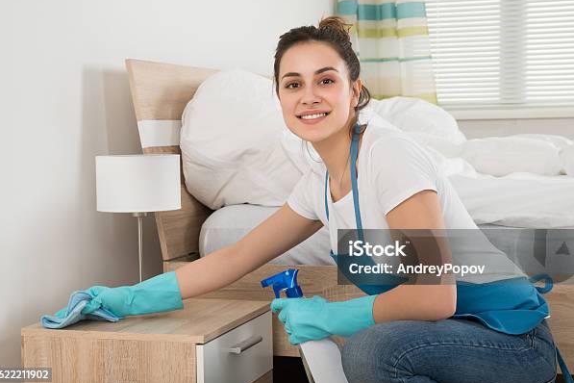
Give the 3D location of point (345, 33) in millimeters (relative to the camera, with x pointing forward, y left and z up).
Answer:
(1563, -115, 310)

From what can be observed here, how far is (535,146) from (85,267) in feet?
4.63

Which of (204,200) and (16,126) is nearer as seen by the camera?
(16,126)

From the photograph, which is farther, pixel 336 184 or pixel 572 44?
pixel 572 44

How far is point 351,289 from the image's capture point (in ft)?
6.43

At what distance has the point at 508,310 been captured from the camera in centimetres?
140

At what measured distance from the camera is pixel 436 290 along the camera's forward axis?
1.33m

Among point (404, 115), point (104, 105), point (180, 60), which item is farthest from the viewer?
point (404, 115)

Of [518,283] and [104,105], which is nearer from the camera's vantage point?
[518,283]

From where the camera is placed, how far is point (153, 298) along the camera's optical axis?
1.70 metres

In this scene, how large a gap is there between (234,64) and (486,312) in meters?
1.78

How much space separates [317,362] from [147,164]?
0.65 meters

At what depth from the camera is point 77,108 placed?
6.61 ft

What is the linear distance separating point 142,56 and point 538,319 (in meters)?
1.43

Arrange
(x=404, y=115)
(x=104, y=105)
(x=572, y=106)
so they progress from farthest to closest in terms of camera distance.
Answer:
(x=572, y=106) > (x=404, y=115) > (x=104, y=105)

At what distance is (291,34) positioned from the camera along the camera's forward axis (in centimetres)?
154

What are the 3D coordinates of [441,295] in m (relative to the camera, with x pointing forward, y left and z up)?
(1.33, -0.26, -0.17)

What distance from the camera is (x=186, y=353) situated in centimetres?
156

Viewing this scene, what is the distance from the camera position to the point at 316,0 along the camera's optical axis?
12.6ft

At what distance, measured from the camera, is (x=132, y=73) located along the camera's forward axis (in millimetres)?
2116

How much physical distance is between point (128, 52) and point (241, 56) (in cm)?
83

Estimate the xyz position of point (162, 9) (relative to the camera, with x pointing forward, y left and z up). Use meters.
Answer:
(2.42, 0.38, 0.55)

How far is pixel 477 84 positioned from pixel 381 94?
0.51 m
